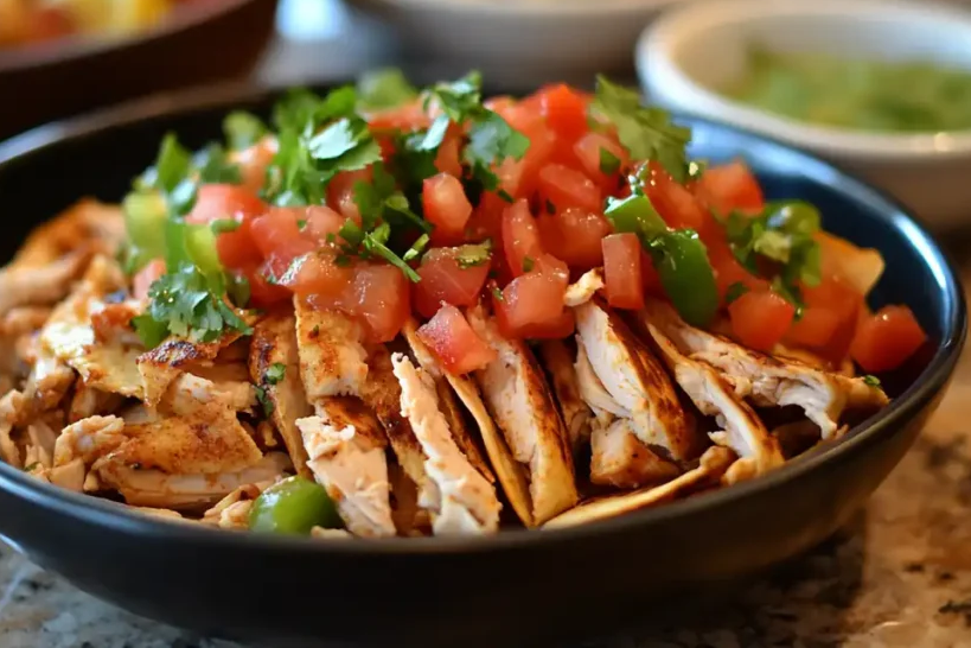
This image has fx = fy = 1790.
the green vegetable chunk near 685,275 est. width:
1.1cm
the green vegetable chunk near 685,275–the red tomato cube near 455,342 distance:
5.6cm
